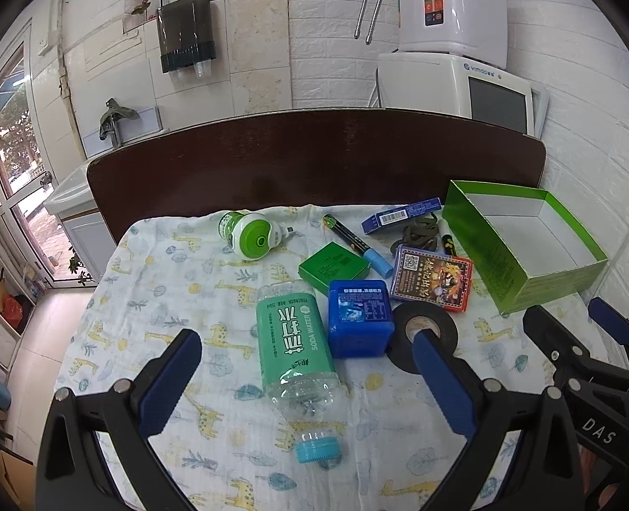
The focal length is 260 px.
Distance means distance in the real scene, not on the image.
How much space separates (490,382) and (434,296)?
19.8 centimetres

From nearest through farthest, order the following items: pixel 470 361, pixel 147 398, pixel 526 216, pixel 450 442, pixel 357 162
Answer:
pixel 147 398
pixel 450 442
pixel 470 361
pixel 357 162
pixel 526 216

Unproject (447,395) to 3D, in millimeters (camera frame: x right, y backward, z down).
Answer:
(48, -71, 50)

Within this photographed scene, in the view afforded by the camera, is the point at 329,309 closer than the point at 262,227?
Yes

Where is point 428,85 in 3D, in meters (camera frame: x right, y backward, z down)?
(0.223, -0.376, -0.331)

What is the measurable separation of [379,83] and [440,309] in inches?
27.54

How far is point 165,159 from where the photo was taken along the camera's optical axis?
0.307 meters

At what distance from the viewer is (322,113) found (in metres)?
0.289

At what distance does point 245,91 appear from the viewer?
674mm

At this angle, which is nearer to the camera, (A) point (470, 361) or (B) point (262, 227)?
(A) point (470, 361)

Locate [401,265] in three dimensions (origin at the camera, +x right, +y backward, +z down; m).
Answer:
(0.094, -0.264, 0.011)

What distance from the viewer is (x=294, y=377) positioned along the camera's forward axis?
16.2 cm

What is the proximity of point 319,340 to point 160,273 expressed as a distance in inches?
10.50

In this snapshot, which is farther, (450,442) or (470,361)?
(470,361)

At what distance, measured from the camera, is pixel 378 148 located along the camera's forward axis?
1.060 feet

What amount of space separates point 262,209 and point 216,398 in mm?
267

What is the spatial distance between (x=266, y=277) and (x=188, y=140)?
22.1 cm

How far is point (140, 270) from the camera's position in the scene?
1.065 feet

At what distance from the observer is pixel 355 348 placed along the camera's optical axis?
208 millimetres

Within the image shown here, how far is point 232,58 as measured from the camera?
589mm

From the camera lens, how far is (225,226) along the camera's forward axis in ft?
1.067

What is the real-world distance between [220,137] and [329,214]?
19.4cm

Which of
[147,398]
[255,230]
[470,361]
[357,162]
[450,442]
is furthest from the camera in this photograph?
[357,162]
